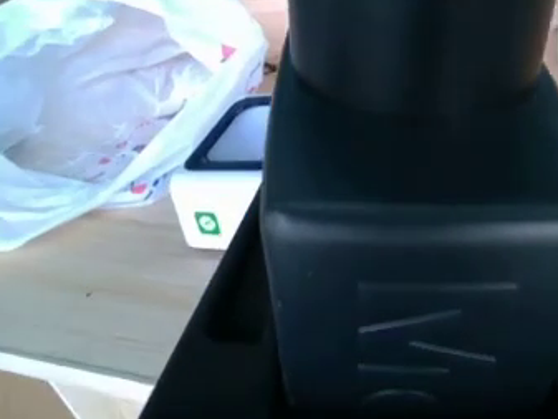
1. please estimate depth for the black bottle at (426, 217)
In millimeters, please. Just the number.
54
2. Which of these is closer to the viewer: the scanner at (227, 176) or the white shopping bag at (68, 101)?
scanner
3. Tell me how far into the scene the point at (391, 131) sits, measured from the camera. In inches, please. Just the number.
2.5
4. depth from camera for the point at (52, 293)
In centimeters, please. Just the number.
41.2
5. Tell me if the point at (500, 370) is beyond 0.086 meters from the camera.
no
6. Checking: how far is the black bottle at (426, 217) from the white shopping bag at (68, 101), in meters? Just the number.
0.683
